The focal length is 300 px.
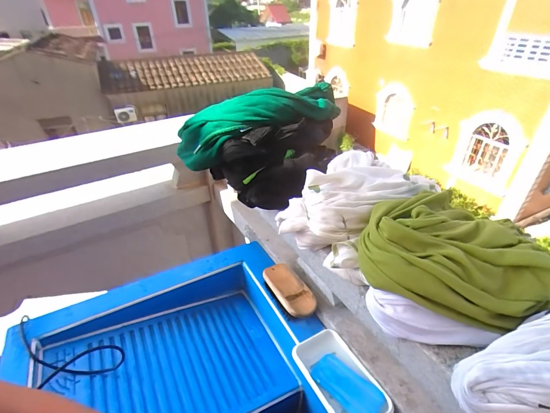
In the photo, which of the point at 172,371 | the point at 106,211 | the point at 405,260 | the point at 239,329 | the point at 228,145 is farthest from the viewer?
the point at 106,211

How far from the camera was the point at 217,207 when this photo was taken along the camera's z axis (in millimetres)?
984

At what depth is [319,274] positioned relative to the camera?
47.7cm

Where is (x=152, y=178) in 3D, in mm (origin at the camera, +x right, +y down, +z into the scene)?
(-416, -94, 1017)

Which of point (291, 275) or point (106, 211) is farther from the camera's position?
point (106, 211)

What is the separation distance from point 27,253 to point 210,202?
1.585 feet

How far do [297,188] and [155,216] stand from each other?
1.877 ft

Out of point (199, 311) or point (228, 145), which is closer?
point (228, 145)

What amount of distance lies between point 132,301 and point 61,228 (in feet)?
1.193

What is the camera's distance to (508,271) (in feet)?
1.039

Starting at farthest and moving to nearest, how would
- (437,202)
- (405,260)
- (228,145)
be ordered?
(228,145), (437,202), (405,260)

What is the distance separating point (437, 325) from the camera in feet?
1.028

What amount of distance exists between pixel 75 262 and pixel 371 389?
0.819 meters

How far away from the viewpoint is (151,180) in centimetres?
102.3

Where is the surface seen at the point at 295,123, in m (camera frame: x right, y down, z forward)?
(0.035, -0.140, 0.505)

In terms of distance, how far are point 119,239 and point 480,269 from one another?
2.855ft

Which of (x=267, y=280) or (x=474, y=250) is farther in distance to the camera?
(x=267, y=280)

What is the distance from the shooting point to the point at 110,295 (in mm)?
579

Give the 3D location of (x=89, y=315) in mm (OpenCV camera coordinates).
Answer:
(-339, 199, 548)

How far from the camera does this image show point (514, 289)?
0.312 meters

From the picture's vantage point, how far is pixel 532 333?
0.273 m

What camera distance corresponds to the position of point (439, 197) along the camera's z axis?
389mm

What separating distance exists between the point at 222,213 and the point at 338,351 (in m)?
0.612
